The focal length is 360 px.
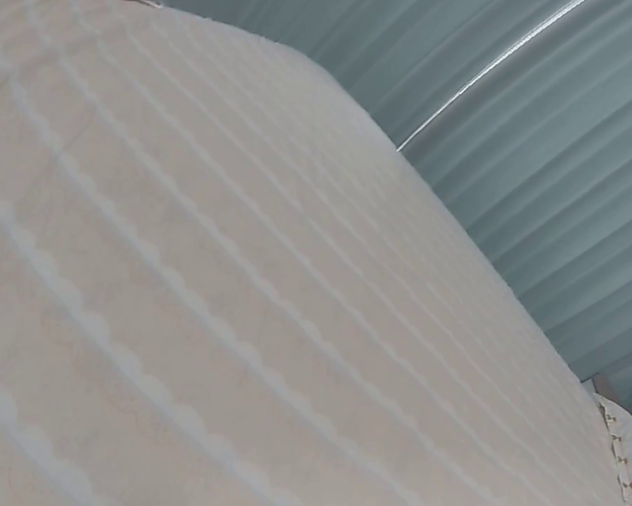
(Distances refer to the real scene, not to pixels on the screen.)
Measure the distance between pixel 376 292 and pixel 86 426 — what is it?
364 millimetres

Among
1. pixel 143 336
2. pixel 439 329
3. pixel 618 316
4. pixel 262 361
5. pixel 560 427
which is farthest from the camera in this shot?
pixel 618 316

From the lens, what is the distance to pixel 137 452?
19.0cm

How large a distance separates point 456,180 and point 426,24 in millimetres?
611

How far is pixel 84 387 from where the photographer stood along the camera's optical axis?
0.20m

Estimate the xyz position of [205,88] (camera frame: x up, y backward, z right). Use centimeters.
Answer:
(24.4, -54.9, -16.8)

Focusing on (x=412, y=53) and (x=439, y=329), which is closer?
(x=439, y=329)

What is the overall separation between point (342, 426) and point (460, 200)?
126.8cm

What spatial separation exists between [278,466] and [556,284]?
4.667ft

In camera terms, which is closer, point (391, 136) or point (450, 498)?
point (450, 498)

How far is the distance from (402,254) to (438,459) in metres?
0.36

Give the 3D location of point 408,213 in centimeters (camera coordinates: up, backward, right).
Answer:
(9.0, -78.5, 19.4)

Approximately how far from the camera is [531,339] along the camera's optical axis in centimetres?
86.3

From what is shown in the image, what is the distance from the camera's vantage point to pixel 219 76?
60.8 cm

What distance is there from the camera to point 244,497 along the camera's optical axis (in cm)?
20.2

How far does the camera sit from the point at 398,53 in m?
1.35

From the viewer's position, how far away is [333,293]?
16.37 inches

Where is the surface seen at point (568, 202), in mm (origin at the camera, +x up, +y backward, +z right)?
(237, -1172, 915)

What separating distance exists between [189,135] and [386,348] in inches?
13.35

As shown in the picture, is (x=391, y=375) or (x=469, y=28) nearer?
(x=391, y=375)

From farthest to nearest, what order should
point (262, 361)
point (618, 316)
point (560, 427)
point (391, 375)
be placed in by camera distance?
point (618, 316)
point (560, 427)
point (391, 375)
point (262, 361)

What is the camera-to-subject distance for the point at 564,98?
1101 mm

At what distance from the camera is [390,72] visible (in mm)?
1385
